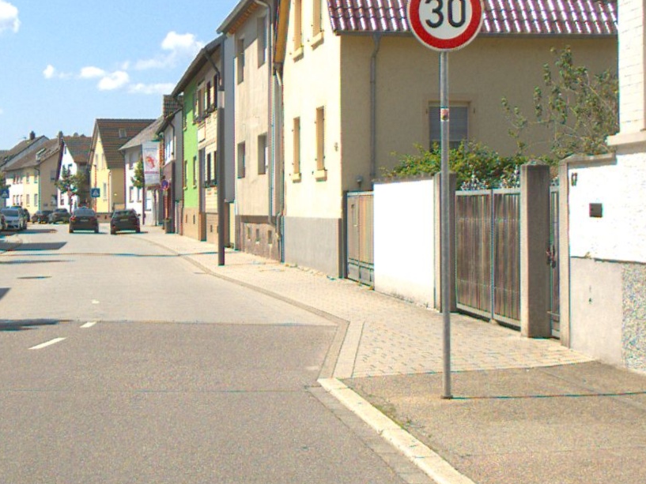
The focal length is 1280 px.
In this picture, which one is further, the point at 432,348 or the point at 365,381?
the point at 432,348

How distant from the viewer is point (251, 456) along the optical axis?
8001 mm

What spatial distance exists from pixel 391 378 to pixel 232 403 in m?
1.84

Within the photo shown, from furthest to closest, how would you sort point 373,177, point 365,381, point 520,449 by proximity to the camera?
1. point 373,177
2. point 365,381
3. point 520,449

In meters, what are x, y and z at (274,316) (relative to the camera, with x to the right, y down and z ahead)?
(-0.64, 0.94, 17.06)

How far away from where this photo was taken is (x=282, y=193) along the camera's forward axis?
33.6m

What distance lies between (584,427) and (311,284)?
14893 millimetres

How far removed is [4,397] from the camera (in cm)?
999

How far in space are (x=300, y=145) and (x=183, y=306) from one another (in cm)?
1382

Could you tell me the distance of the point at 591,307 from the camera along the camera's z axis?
12.5 m

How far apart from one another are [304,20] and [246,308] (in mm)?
13600

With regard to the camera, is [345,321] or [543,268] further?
[345,321]

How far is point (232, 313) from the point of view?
686 inches

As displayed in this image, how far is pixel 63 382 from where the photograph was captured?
1097 centimetres

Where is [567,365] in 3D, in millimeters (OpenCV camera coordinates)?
(2167, 1057, 11810)

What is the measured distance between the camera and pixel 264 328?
15.4 metres

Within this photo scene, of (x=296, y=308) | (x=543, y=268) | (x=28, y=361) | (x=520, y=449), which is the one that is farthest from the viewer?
(x=296, y=308)

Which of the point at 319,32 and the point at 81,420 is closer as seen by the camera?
the point at 81,420

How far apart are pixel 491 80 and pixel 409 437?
19.1 meters

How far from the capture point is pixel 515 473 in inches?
293

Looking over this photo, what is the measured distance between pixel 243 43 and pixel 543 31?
16.5 meters

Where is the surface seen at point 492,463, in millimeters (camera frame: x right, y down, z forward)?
(982, 1239, 7709)

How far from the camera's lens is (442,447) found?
8329 millimetres
